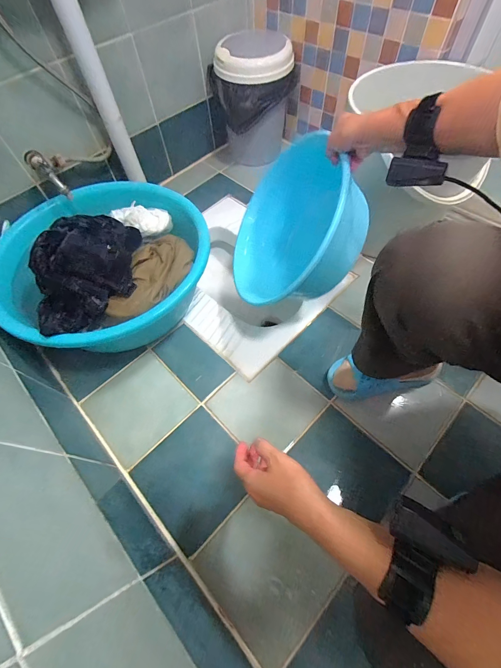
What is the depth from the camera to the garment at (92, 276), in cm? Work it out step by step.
Edges: (84, 214), (84, 332)
Physical span across the view ~ 24.3 cm
Apparent span = 332 - 214 = 118 px
Focal length ~ 290 px
Depth = focal length * physical span / apparent span = 290 * 24.3 / 118 = 59.7 cm
